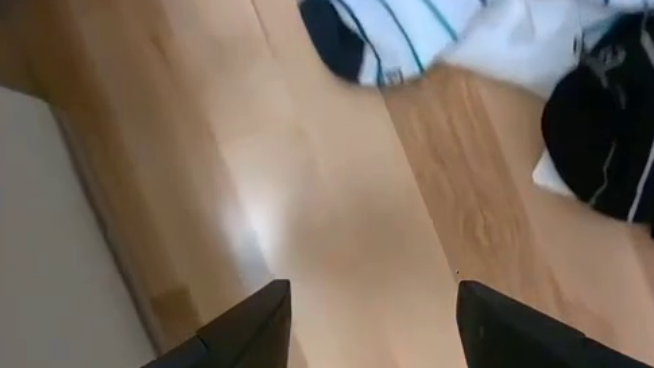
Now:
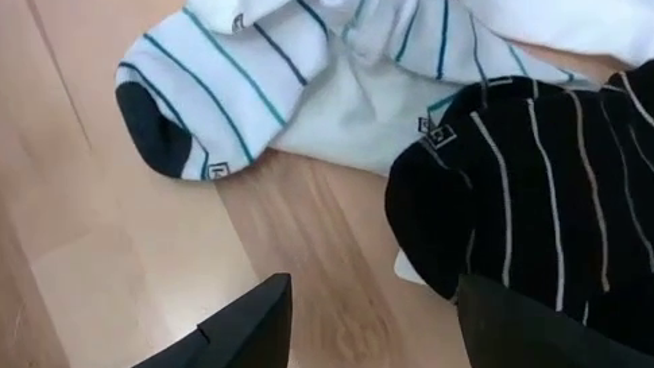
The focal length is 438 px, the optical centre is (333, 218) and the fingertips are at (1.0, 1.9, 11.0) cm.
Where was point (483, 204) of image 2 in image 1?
[637, 119]
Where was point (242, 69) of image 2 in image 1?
out of view
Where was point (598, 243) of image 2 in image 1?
out of view
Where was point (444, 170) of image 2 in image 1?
[606, 87]
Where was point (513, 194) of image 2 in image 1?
out of view
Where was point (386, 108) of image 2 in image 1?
[545, 28]
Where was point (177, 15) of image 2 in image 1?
out of view
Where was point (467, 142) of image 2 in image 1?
[634, 62]
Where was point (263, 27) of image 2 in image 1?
out of view
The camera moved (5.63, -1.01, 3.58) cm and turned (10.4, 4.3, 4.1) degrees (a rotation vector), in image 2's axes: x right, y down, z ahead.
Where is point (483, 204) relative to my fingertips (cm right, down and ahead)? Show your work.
Same point in image 1: (637, 119)
Lens distortion: small
Corrected for the turn = (637, 119) rotated by (-10.4, -4.3, -4.1) degrees = (579, 184)
Parallax in x = 579 − 483 = 96 px
Pixels from centre = 579 − 333 = 246 px
Depth = (focal length × move right − pixels from centre × move ahead) ÷ parallax = (438 × 5.63 − 246 × 3.58) ÷ 96 = (2465.94 − 880.68) ÷ 96 = 1585.26 ÷ 96 = 16.5 cm
Right of the camera = (x − centre x) × depth ÷ focal length = (483 − 333) × 16.5 ÷ 438 = 5.7 cm
Down from the camera = (y − centre y) × depth ÷ focal length = (204 − 218) × 16.5 ÷ 438 = -0.5 cm
Offset = (right, down, depth) − fingertips = (5.7, -0.5, 16.5) − (1.0, 1.9, 11.0) = (4.7, -2.4, 5.5) cm
If I closed now, would that point be between the fingertips? no
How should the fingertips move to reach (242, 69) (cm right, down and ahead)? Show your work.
Same point in image 1: out of view, so can't triangulate
Estimated depth ≈ 18.6 cm
Right of the camera = (x − centre x) × depth ÷ focal length = (242 − 333) × 18.6 ÷ 438 = -3.9 cm
Down from the camera = (y − centre y) × depth ÷ focal length = (69 − 218) × 18.6 ÷ 438 = -6.3 cm
Offset = (right, down, depth) − fingertips = (-3.9, -6.3, 18.6) − (1.0, 1.9, 11.0) = (-4.9, -8.2, 7.6) cm
If I closed now, would that point be between the fingertips? no
